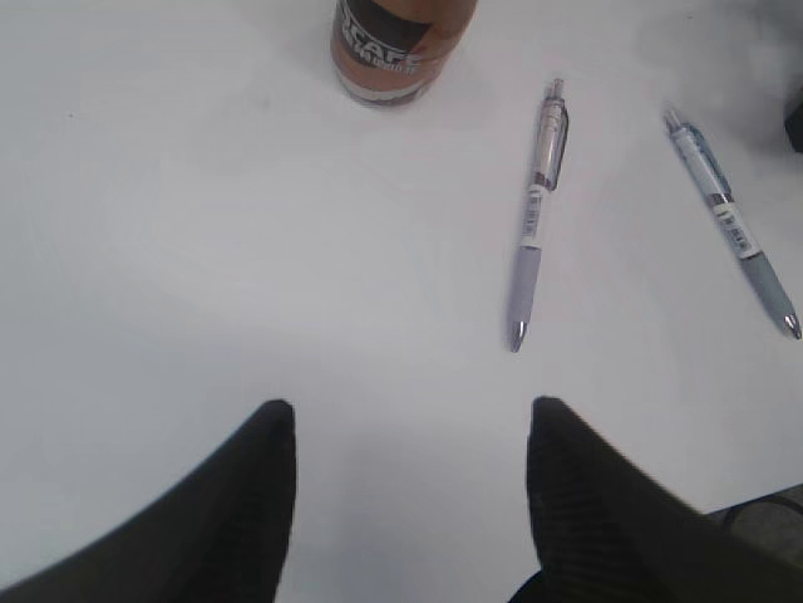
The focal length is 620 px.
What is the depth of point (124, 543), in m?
0.073
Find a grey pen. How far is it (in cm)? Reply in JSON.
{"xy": [536, 214], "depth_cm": 31.2}
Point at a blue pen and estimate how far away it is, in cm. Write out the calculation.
Position in the image: (734, 226)
Edge pixels: (672, 112), (795, 338)
Apparent size = √((795 - 672)² + (338 - 112)²) = 257 px
Physical size ≈ 14.0 cm
Depth = focal length · physical size / apparent size = 620 · 14.0 / 257 = 33.8 cm
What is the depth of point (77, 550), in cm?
26.2
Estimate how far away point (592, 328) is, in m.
0.318
